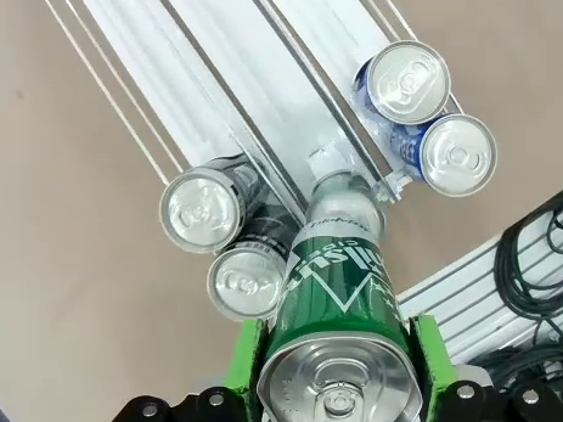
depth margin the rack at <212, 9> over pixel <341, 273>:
22.6 centimeters
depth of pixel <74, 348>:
49.1 centimeters
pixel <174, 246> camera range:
44.3 centimeters
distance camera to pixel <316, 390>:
11.8 centimeters
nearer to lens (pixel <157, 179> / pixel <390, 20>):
pixel <390, 20>
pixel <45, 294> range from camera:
47.9 centimeters
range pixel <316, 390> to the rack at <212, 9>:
36.2 centimeters
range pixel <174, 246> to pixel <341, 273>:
31.9 centimeters
